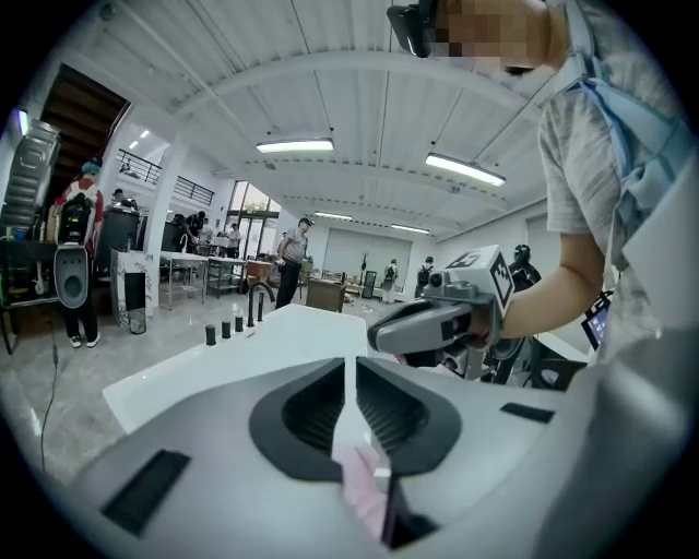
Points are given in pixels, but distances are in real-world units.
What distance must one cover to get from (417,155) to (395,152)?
0.350 m

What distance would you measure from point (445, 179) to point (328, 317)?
3.135m

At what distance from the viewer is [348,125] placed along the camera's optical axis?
178.9cm

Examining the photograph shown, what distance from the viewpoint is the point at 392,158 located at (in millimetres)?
2389

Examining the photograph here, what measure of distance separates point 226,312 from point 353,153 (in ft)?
11.189

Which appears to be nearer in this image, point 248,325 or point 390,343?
point 390,343

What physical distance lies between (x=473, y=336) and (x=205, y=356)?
0.876m

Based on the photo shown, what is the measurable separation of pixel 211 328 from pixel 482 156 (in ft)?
11.050

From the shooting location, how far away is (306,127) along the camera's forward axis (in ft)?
6.158

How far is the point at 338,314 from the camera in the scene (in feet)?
5.430

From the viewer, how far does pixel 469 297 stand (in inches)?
6.41

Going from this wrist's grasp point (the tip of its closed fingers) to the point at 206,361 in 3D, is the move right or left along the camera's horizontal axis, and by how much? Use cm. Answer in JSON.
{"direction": "left", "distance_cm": 60.0}

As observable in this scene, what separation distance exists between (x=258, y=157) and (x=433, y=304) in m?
4.059

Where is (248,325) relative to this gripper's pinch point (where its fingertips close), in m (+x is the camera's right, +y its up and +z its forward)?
(-0.643, -0.239, 0.782)

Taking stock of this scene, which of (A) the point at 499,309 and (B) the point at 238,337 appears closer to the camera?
(A) the point at 499,309

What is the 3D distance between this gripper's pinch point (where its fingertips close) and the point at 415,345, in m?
0.056

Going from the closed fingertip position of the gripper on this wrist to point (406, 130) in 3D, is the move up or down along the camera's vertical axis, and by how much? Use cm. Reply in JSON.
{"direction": "up", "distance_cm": 202.2}

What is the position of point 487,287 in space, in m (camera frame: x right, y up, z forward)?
(0.152, -0.011, 0.156)

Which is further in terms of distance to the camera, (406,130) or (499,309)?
(406,130)

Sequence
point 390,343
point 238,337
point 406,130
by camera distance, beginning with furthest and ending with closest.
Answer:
point 406,130, point 238,337, point 390,343

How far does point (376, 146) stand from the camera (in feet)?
7.127

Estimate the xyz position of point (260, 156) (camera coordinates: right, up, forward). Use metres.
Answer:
(-1.850, 2.453, 2.626)

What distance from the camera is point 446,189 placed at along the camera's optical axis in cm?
262.4

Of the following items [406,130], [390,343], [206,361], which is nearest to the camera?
[390,343]

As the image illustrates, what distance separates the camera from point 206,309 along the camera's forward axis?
2166 millimetres

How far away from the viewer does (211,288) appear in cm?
282.4

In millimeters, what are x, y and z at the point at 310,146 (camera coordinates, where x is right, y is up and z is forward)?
(-581, 1836, 1910)
